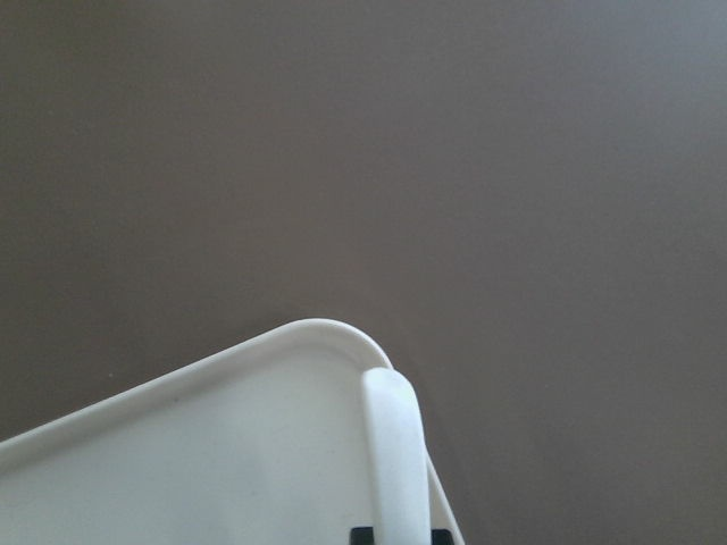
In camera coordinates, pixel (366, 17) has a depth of 22 cm.
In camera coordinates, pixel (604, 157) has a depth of 22 cm.
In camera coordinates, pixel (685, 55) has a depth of 24 cm.
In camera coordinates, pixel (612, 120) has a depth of 23 cm.
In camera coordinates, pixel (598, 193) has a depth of 22 cm.
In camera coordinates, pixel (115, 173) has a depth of 20 cm.
